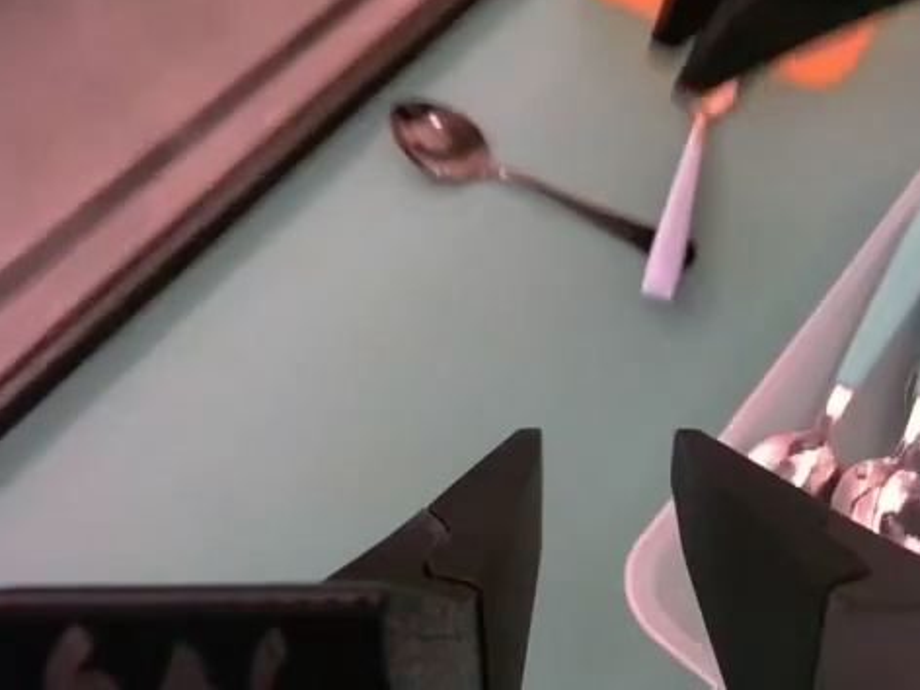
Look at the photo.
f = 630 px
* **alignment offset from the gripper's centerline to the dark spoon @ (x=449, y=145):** Left: 6.4 centimetres; up: 4.1 centimetres.
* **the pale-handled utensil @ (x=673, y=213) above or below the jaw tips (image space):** Above.
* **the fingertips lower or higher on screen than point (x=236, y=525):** Higher.
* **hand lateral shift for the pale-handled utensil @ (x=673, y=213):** Right: 4.9 centimetres.
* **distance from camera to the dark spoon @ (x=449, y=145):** 32.7 centimetres.
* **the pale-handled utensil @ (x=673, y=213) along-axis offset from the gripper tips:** 21.5 centimetres.
